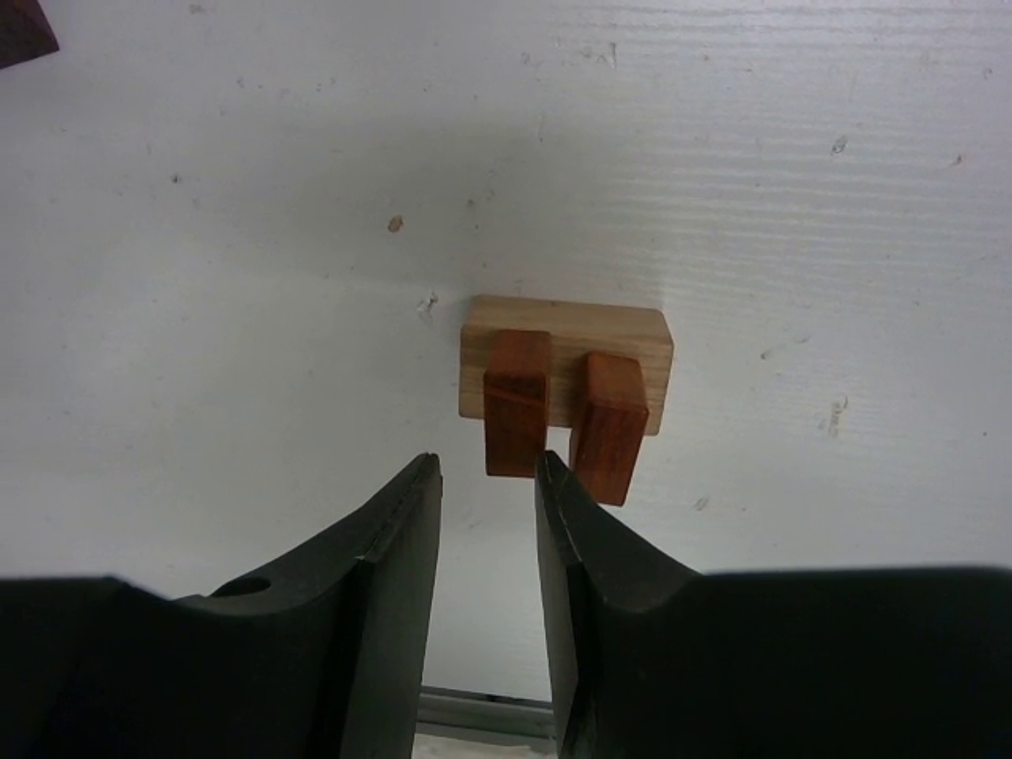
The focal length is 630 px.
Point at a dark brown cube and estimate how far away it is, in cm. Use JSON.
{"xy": [517, 372], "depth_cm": 14.7}
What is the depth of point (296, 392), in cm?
22.3
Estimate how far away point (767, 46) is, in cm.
16.3
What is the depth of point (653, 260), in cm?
19.0
